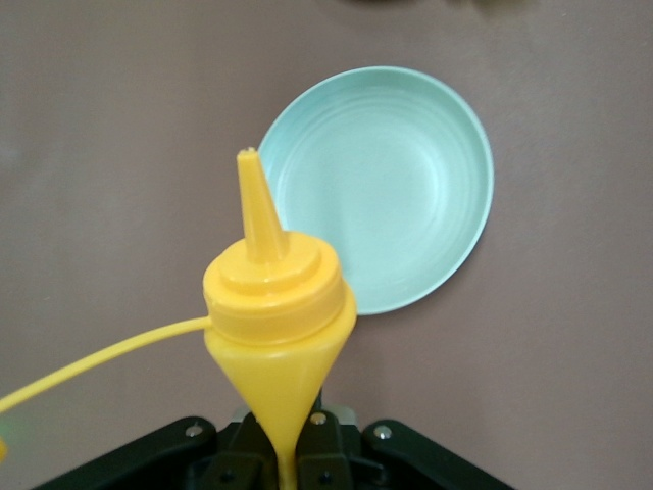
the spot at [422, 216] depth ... 0.31 meters.
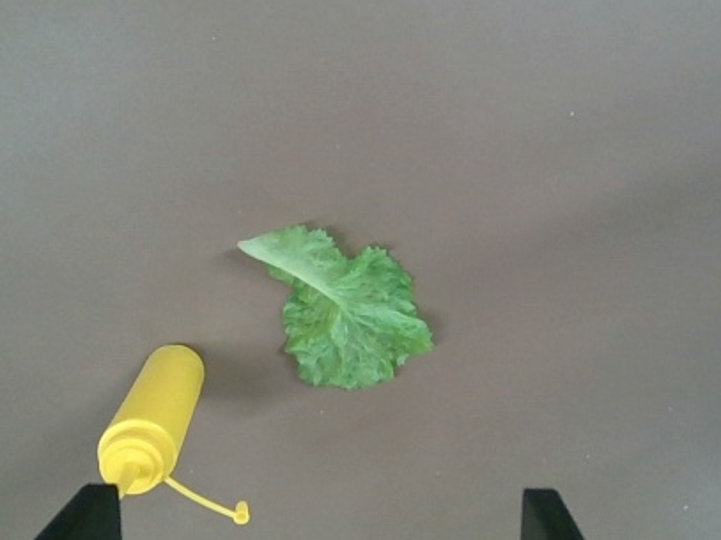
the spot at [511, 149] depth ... 0.53 meters.
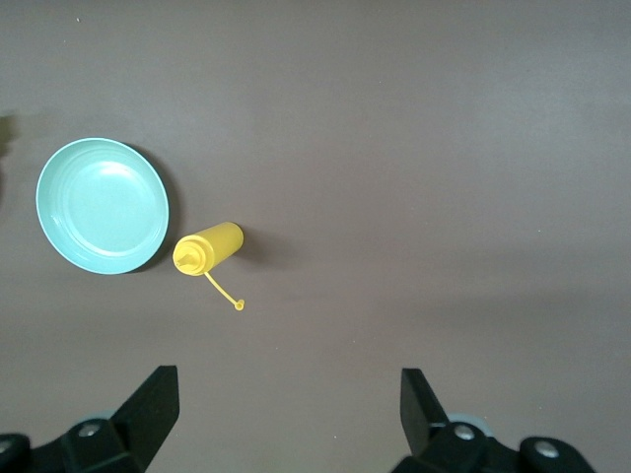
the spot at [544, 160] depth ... 0.53 meters.
